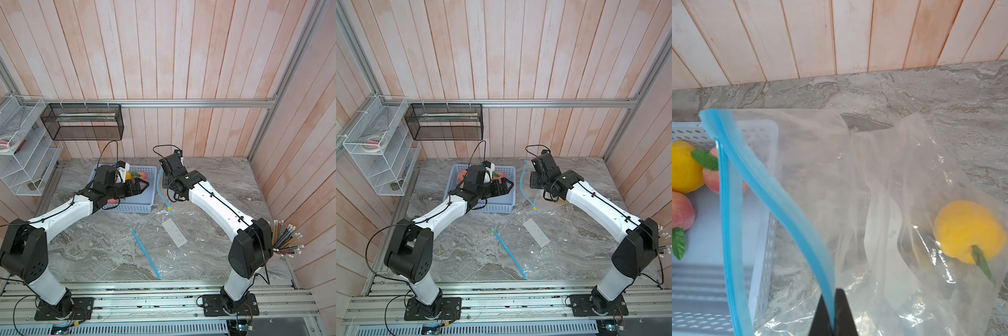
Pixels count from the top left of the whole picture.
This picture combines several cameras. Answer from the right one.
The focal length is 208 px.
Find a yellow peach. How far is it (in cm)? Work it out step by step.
Location: (968, 231)
Edges: (958, 259), (987, 208)
Apparent span = √((987 - 958)² + (259 - 208)²) = 59 px
Real span ≈ 7.6 cm
Depth = focal length × real span / apparent span = 208 × 7.6 / 59 = 26.8 cm
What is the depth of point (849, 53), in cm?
40.0
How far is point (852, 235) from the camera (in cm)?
32.0
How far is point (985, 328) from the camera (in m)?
0.27
